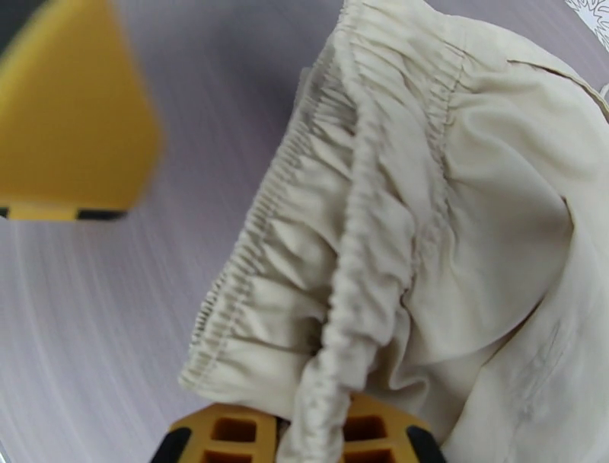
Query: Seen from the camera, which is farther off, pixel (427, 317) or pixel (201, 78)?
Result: pixel (201, 78)
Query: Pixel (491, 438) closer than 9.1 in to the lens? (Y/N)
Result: Y.
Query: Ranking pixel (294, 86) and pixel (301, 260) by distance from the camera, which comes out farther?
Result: pixel (294, 86)
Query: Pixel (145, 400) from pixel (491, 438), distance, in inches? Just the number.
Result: 6.2
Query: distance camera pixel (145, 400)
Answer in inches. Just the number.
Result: 4.6
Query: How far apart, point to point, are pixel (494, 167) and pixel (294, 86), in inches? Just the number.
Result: 4.0
